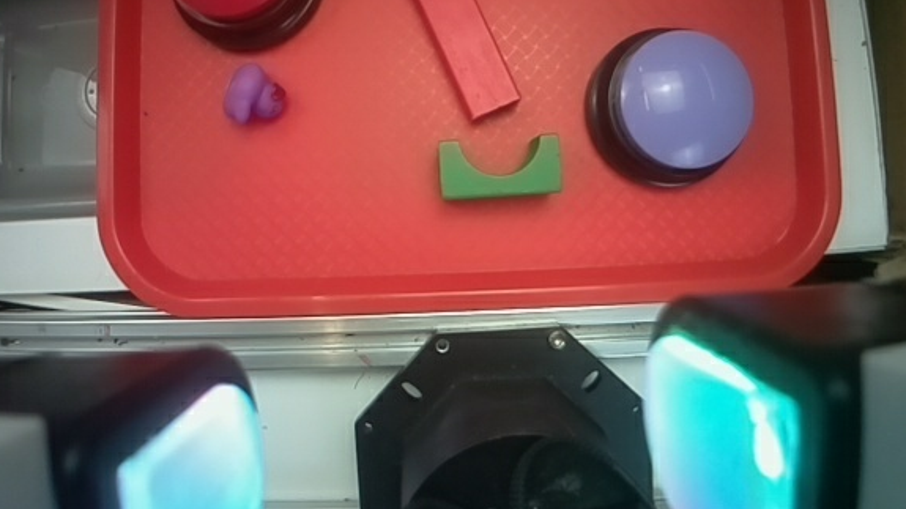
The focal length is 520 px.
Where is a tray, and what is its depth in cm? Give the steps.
Pixel: (139, 252)
Opposite edges: (100, 63), (831, 63)
Size in the image = 831 - 100 = 731 px
Physical size: about 40.8 cm
Distance from the camera = focal length * physical size / size in the image = 520 * 40.8 / 731 = 29.0 cm
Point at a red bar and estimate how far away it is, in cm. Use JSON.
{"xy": [460, 30], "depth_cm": 27.7}
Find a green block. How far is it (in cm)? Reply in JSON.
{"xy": [501, 186], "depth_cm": 25.9}
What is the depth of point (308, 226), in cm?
28.3
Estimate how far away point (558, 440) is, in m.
0.19
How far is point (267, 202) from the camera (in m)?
0.28
